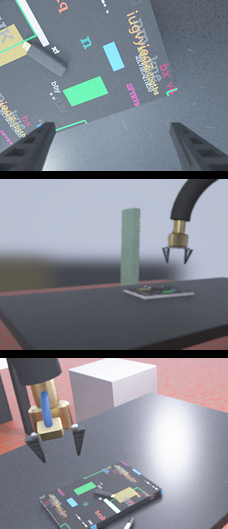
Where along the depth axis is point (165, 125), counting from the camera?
Approximately 24 centimetres.
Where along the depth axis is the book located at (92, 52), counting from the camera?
Approximately 19 centimetres.
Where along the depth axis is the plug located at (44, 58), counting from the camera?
Approximately 19 centimetres.
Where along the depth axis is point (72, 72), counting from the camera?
Approximately 20 centimetres.
